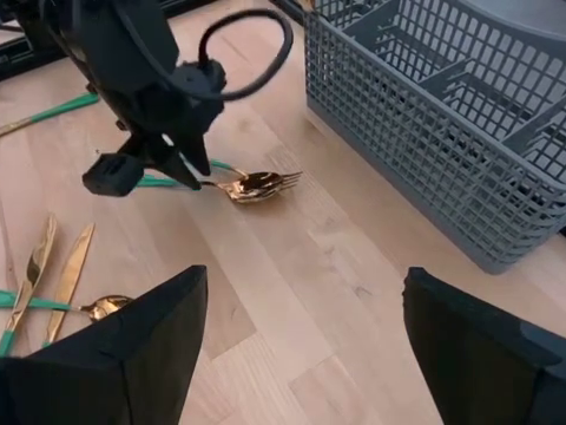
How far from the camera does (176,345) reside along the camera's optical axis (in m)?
0.077

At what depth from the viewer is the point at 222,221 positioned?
40.8 cm

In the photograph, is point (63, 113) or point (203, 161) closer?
point (203, 161)

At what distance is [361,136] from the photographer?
430 millimetres

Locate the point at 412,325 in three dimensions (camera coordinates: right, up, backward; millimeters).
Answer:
(33, -29, -99)

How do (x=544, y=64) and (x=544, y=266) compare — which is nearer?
(x=544, y=64)

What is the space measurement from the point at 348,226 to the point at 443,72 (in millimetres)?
167

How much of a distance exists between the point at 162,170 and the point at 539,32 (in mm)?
325

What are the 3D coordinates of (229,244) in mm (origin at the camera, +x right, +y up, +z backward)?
(-56, -33, -391)

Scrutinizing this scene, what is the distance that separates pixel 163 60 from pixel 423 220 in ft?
0.938

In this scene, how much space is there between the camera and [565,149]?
0.310 meters

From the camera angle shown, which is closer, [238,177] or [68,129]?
[238,177]

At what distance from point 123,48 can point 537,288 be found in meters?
0.388

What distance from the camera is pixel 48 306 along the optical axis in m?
0.359

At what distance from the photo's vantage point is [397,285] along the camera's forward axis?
35.5 cm

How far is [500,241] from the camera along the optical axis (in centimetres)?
31.1

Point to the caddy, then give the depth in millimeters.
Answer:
(456, 118), 288 millimeters

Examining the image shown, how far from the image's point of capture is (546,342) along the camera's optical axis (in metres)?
0.067
